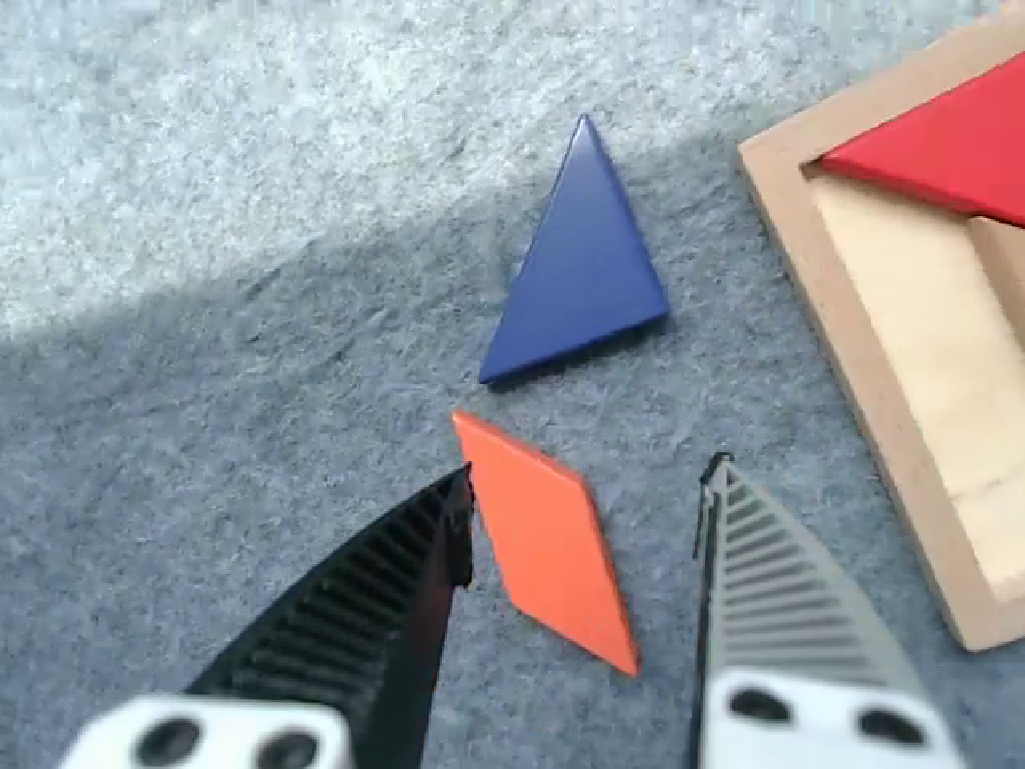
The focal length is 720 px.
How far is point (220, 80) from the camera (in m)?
0.177
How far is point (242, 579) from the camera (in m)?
0.194
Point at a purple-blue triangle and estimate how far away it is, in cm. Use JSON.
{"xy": [585, 287], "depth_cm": 16.0}
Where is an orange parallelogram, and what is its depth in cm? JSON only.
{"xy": [535, 505], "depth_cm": 16.8}
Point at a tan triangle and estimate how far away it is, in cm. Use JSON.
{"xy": [998, 241], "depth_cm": 14.6}
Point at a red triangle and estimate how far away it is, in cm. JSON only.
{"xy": [952, 152], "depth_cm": 14.6}
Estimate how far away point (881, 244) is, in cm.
15.6
